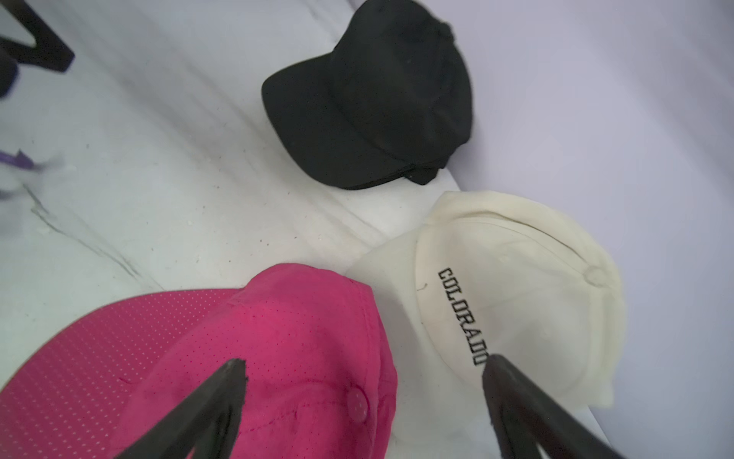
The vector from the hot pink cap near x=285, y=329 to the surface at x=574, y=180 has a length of 33.5 cm.
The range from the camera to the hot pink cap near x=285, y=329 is 16.3 cm.
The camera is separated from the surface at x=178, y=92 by 29.5 cm.
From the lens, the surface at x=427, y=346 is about 25.1 cm away.
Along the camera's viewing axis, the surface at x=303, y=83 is 30.9 cm out.
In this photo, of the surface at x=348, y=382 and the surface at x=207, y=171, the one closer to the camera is the surface at x=348, y=382.
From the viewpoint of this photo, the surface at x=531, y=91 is 30.6 cm away.
